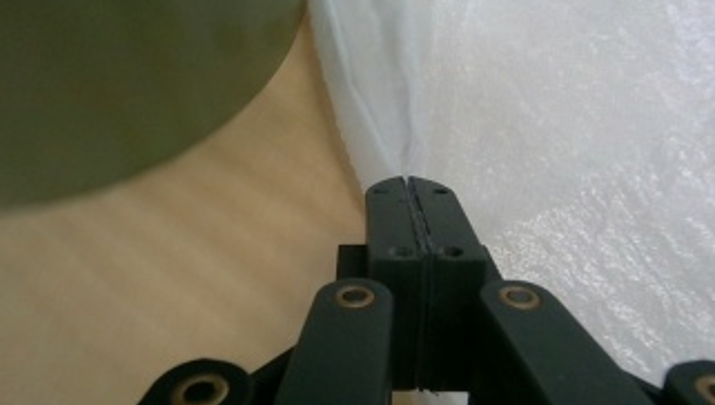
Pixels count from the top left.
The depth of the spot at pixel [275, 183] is 13.0 centimetres.
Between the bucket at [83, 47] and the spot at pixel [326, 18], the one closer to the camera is the bucket at [83, 47].
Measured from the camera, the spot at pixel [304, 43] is 15.2 centimetres away.
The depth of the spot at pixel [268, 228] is 12.3 centimetres.
